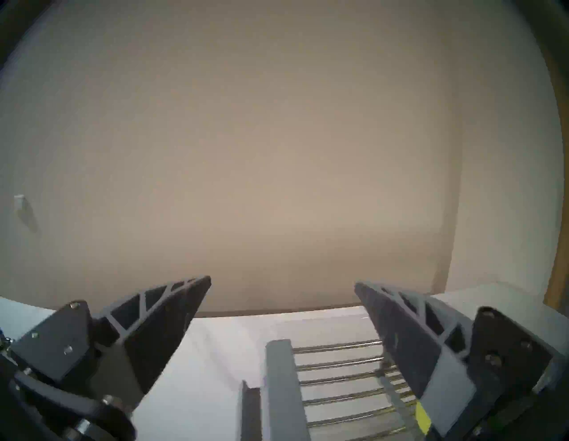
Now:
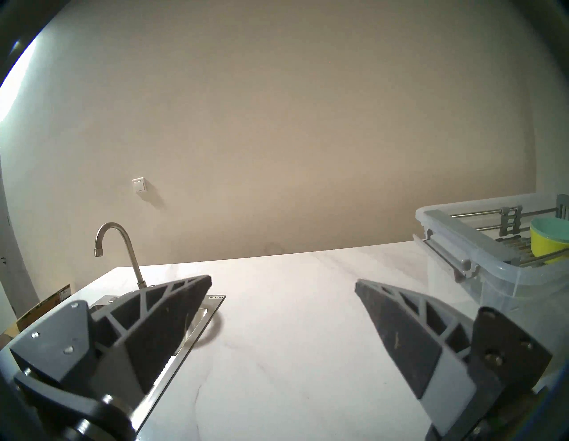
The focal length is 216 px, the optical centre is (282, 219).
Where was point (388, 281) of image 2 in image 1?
[254, 380]
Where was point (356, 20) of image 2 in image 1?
[280, 52]
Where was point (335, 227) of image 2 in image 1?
[230, 280]
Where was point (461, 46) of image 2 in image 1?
[394, 98]
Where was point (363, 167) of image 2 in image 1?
[265, 217]
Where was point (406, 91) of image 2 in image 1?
[320, 142]
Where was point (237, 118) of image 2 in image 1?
[125, 141]
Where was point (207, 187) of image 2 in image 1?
[82, 216]
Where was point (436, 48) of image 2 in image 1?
[364, 98]
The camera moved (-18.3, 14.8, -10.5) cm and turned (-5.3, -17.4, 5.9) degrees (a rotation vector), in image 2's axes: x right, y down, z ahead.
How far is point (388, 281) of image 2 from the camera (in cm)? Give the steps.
Match in image 1: (254, 380)
Lens distortion: too large to triangulate
Estimated depth ≈ 58.6 cm
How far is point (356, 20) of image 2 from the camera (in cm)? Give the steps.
Match in image 1: (280, 52)
Lens distortion: too large to triangulate
Estimated depth ≈ 81.8 cm
